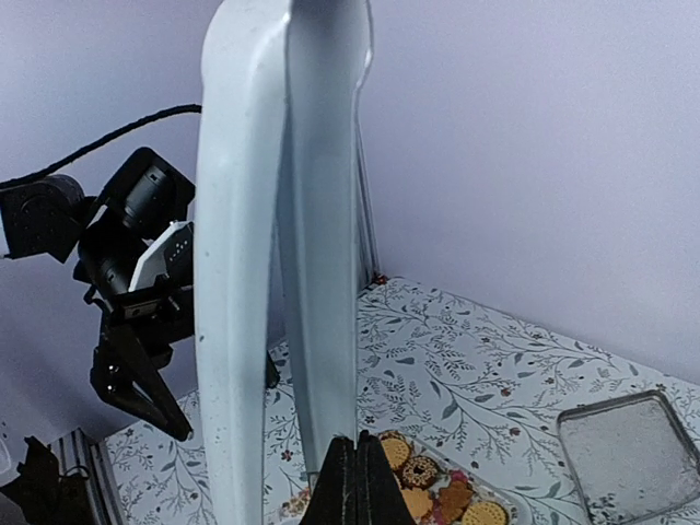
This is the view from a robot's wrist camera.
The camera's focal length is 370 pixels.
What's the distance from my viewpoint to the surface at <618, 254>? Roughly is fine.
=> approximately 18in
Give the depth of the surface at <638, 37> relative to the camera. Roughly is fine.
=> approximately 12in
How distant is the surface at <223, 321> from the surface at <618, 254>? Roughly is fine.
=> approximately 23in
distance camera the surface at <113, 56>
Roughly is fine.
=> approximately 17in
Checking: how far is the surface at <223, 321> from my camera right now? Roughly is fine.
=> approximately 3in
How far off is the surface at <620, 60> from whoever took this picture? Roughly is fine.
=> approximately 14in
